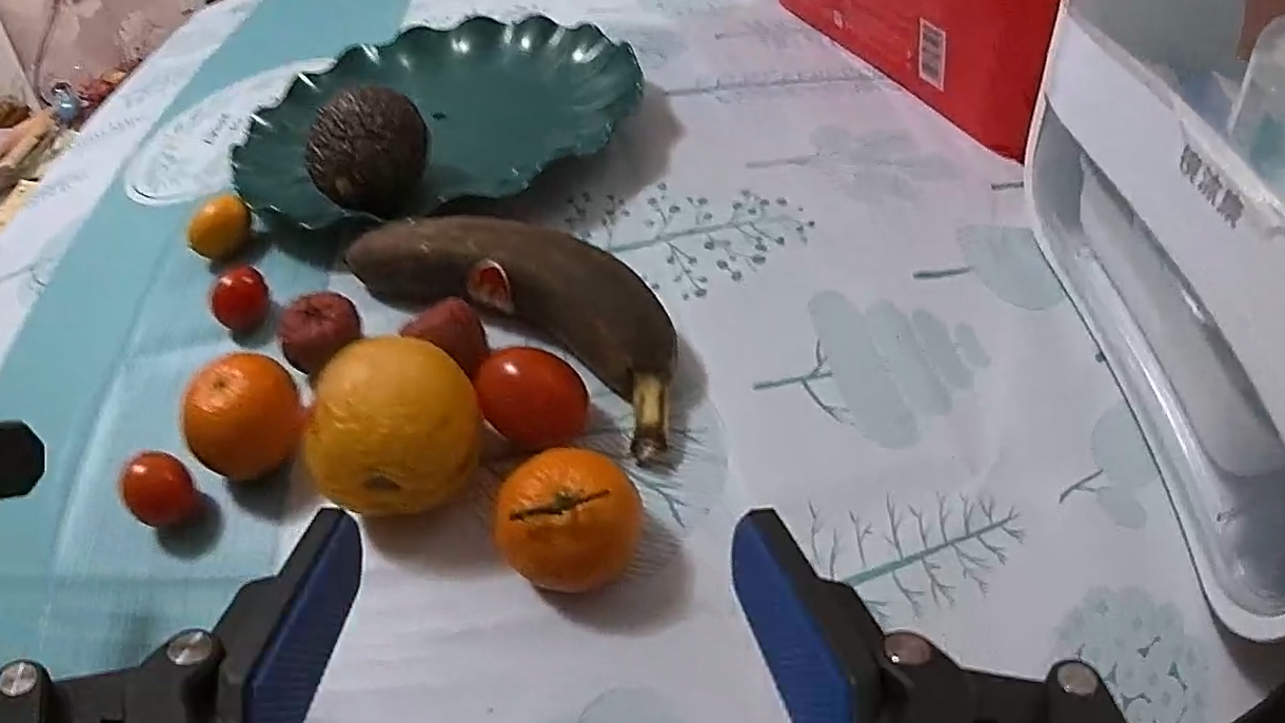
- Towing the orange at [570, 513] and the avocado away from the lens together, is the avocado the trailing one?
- No
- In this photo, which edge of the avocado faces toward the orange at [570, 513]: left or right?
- Right
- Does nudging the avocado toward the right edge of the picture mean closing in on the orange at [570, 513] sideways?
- Yes
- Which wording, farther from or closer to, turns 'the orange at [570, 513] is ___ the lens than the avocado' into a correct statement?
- Closer to
